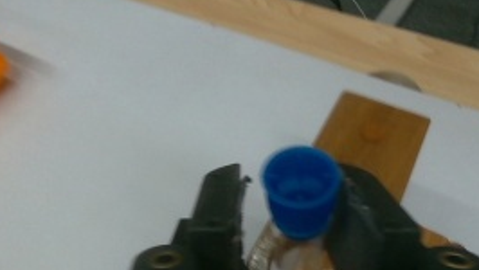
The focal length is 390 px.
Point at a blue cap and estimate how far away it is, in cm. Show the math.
Pixel: (303, 173)
Opposite edges: (267, 192), (337, 192)
Span in the image = 337 − 267 = 70 px
Actual span ≈ 1.4 cm
Distance from the camera = focal length × actual span ÷ span in the image = 390 × 1.4 ÷ 70 = 7.8 cm
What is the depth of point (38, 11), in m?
0.350
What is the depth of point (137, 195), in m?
0.231
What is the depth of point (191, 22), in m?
0.329
